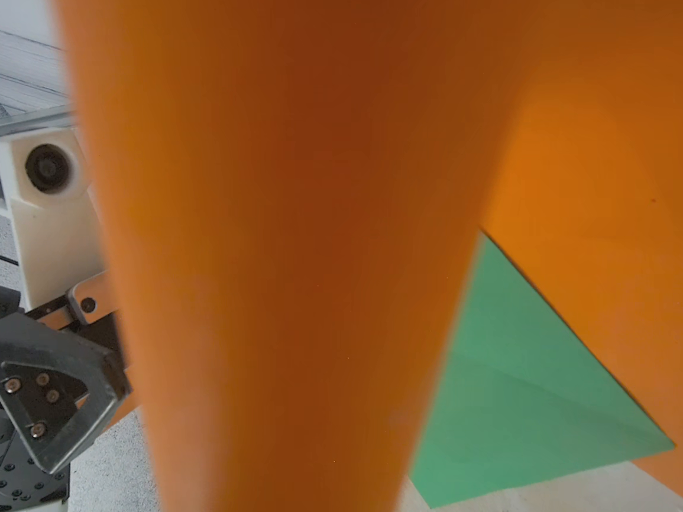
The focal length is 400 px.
**Question:** Relative to the camera, is point (567, 113) nearer than point (459, 311)? (yes/no)
**Answer:** Yes

**Question:** Compute the norm of the vector from point (607, 49) to point (138, 472). [metres] Tell me briefly.
**Answer:** Just about 0.933 metres.

**Question:** Can you tell how far point (594, 172) is from the camera, in metres? Tell me briefly.
**Answer:** Roughly 0.150 metres from the viewpoint.

**Question:** What is the distance between point (459, 311) and point (594, 172), measured point to point, in metres? Tell me briefly.
**Answer:** Approximately 0.093 metres.

